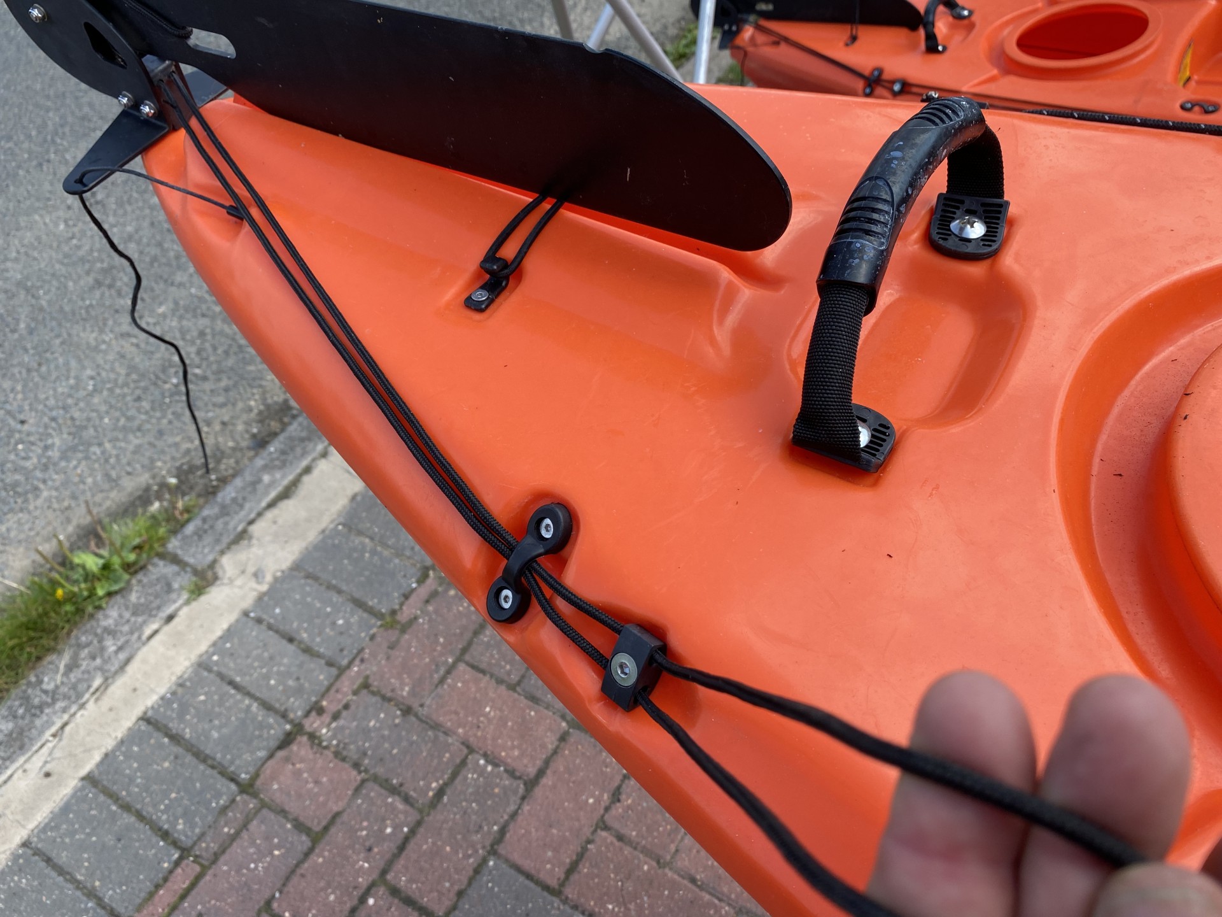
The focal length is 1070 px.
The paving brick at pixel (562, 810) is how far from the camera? 111.2 centimeters.
